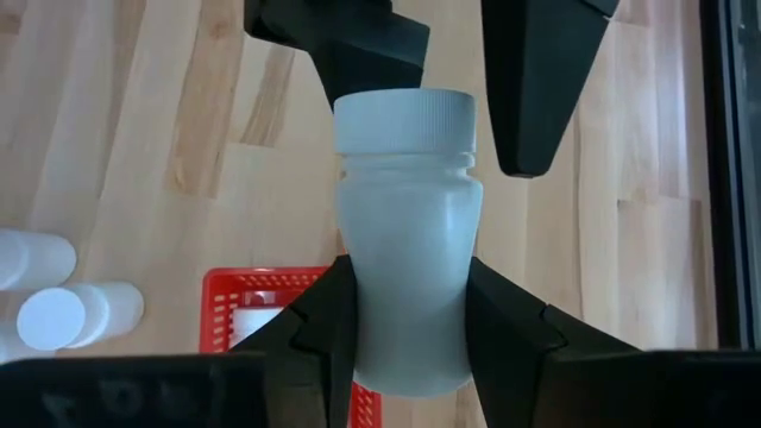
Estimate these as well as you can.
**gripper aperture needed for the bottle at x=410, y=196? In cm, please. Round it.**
3 cm

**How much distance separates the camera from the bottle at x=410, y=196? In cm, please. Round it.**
9 cm

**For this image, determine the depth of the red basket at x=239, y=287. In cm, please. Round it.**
26 cm

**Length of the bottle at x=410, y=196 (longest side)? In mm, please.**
71 mm

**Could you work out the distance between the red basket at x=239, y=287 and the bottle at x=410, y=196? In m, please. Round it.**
0.21 m

